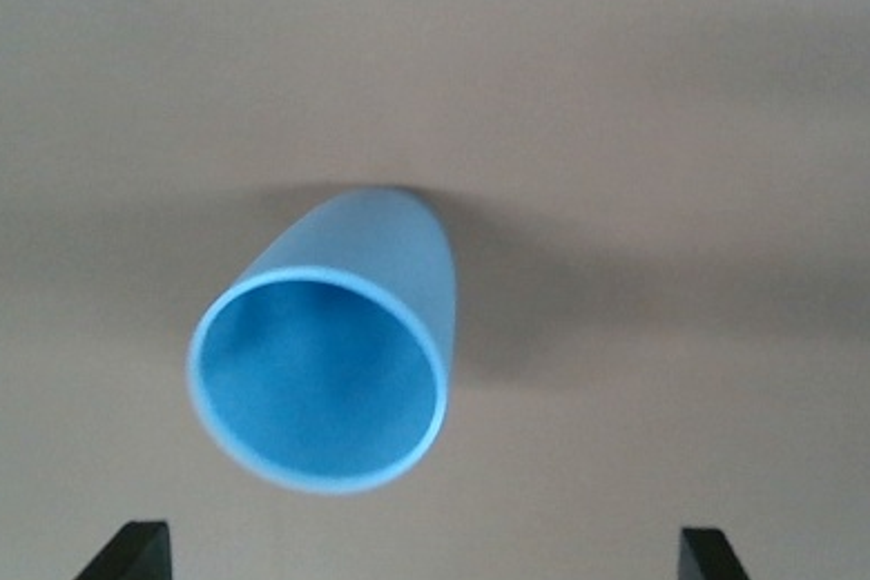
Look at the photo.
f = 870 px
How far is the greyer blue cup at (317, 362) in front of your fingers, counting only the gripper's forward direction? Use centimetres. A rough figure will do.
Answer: 16
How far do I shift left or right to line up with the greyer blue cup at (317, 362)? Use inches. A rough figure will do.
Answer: left: 2
